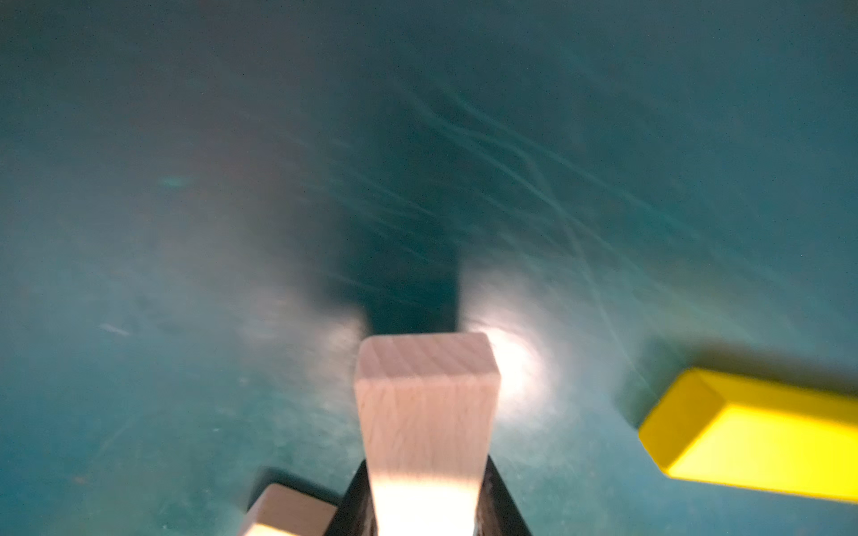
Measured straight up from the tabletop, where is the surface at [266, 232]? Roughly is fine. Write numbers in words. zero millimetres
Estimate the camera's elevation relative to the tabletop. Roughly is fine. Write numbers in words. sixty-six millimetres
